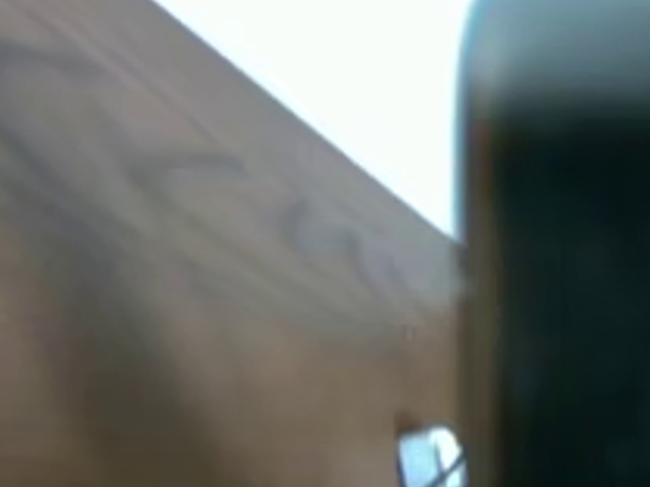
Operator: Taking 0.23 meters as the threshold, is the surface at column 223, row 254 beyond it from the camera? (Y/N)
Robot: Y
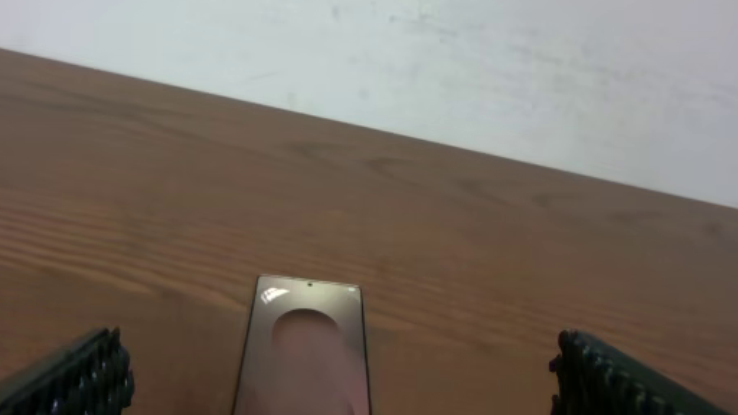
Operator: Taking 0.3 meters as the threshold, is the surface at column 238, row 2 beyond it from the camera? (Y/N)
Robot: Y
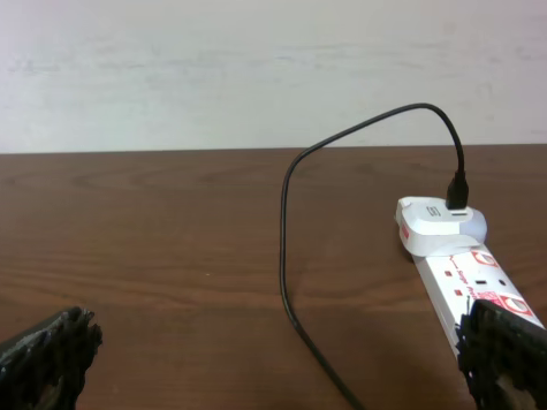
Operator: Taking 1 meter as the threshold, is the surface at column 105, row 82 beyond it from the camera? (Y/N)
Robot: N
